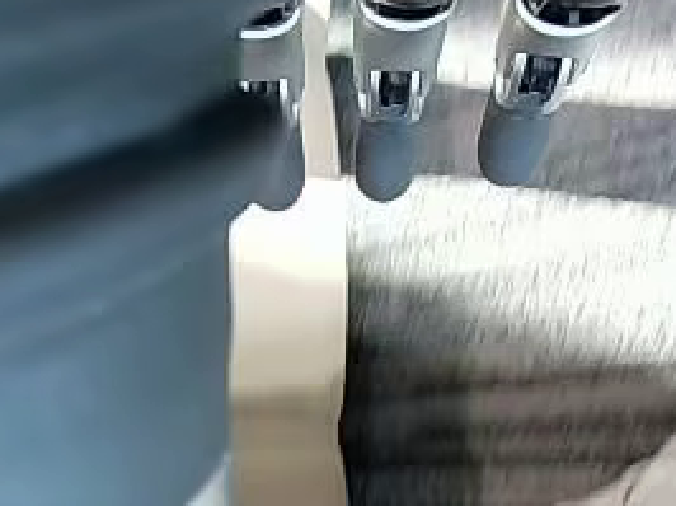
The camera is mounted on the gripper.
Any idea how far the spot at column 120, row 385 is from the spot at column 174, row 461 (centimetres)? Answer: 1.0 centimetres.
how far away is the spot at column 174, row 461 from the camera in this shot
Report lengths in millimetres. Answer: 70 millimetres.
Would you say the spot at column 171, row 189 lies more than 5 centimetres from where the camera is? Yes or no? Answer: Yes.
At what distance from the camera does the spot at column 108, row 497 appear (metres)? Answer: 0.065 metres.
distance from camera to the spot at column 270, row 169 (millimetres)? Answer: 71 millimetres.
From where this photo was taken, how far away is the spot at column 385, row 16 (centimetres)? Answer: 14.5 centimetres.
